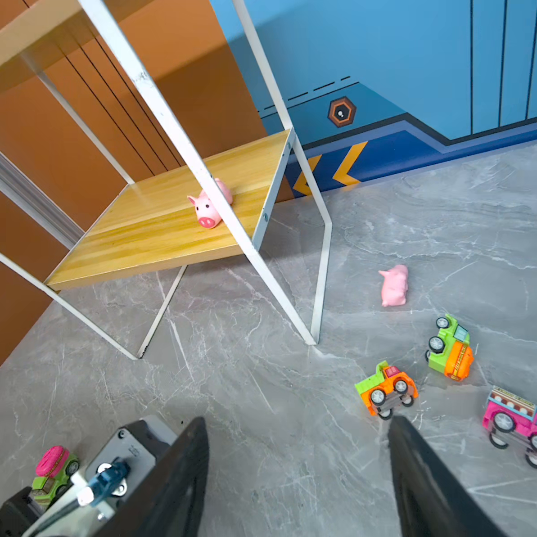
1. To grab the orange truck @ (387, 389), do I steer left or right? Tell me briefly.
Right, as far as I can tell.
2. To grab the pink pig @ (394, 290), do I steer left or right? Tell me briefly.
Right, as far as I can tell.
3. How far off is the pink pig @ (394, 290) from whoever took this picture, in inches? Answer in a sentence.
It's roughly 13 inches from the lens.
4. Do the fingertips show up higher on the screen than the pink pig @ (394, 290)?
No.
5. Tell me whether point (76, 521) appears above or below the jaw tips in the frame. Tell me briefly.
In the frame, point (76, 521) is below the jaw tips.
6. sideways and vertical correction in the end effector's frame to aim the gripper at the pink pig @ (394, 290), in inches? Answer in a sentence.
It's 4 inches right and 4 inches down in the gripper's frame.
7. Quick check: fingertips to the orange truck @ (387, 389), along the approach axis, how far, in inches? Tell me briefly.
5 inches or so.
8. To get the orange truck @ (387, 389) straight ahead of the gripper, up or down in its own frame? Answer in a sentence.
Move the gripper down.
